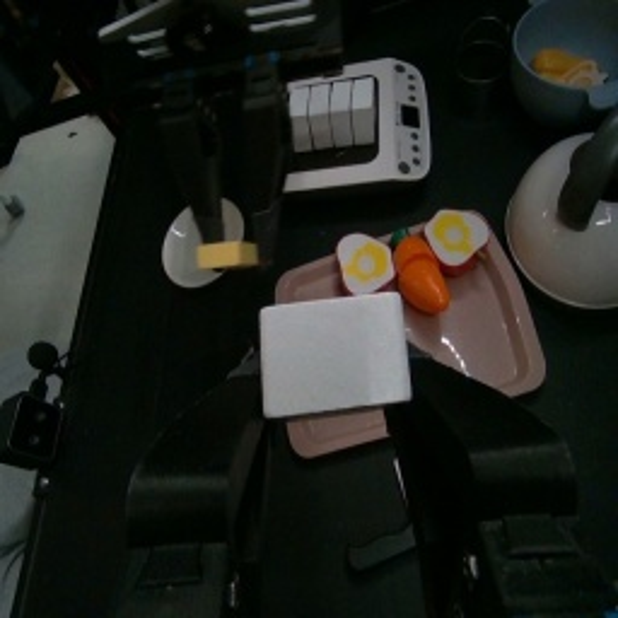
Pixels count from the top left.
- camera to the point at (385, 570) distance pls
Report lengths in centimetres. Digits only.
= 30.8
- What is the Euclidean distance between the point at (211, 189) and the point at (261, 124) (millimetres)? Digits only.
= 36
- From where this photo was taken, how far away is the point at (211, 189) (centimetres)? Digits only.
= 19.2
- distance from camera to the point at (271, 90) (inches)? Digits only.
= 7.0
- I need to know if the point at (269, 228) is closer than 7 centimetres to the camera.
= no
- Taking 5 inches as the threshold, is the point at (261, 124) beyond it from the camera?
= yes
